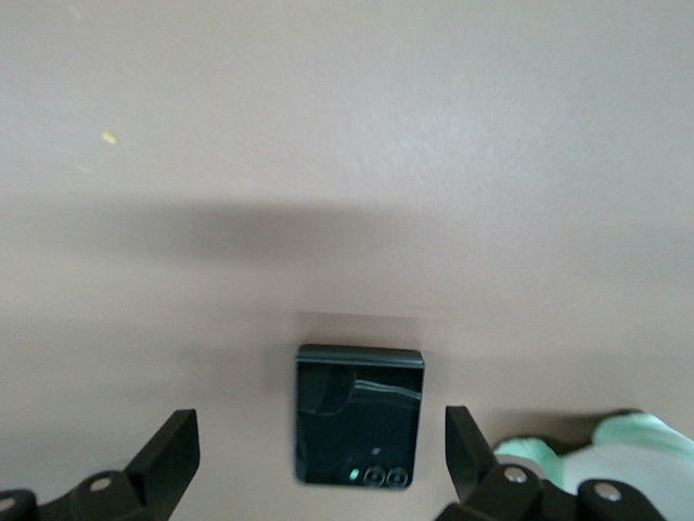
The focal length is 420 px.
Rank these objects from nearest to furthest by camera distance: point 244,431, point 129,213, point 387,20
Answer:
point 387,20
point 129,213
point 244,431

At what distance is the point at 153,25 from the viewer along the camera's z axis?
0.689 ft

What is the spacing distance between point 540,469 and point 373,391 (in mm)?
95

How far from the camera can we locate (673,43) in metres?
0.204

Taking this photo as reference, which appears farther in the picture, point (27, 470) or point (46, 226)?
point (27, 470)

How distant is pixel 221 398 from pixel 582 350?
0.684ft

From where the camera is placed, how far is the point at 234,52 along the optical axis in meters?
0.211

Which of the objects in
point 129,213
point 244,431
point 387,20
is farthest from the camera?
point 244,431

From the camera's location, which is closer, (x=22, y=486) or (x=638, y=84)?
(x=638, y=84)

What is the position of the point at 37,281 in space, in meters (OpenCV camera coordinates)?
(-0.177, 0.011, 0.236)

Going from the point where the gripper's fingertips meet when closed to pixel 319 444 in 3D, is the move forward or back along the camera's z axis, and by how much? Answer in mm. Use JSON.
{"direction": "forward", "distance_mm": 64}

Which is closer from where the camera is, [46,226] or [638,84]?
[638,84]

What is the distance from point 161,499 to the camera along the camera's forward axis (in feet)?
0.389

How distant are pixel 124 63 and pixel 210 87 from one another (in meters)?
0.046

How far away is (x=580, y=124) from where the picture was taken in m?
0.212

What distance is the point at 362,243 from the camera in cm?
22.7

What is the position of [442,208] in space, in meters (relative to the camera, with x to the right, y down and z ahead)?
(0.050, -0.028, 0.223)

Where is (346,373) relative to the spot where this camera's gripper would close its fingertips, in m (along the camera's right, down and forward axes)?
(0.009, -0.001, 0.056)

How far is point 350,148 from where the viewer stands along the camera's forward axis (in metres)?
0.218

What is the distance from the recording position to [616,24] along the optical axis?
0.203 meters

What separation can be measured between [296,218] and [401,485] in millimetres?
157

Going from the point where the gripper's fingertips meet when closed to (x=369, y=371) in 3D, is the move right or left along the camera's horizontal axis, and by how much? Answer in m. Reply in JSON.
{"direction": "right", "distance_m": 0.021}

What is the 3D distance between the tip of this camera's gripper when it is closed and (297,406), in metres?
0.065

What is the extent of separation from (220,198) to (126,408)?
140mm

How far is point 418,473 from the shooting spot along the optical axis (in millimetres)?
250

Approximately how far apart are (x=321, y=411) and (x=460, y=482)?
108 mm

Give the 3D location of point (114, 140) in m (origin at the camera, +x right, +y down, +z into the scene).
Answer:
(-0.125, -0.065, 0.221)
